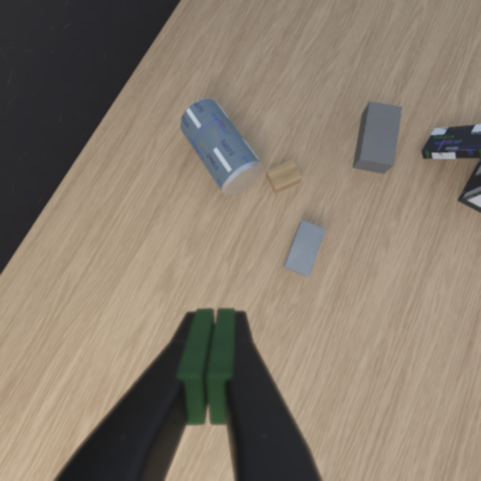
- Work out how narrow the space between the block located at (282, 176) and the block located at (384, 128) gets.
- approximately 8 centimetres
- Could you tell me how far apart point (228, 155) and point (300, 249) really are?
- approximately 15 centimetres
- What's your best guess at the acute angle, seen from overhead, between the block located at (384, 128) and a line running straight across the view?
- approximately 76°
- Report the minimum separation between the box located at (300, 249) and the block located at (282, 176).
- approximately 6 centimetres
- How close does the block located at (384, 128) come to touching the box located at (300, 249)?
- approximately 11 centimetres
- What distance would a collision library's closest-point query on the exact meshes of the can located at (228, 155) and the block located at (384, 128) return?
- approximately 14 centimetres
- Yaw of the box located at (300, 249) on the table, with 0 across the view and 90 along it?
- approximately 68°
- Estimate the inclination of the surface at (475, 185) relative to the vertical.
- approximately 0°
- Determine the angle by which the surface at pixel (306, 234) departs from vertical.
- approximately 90°
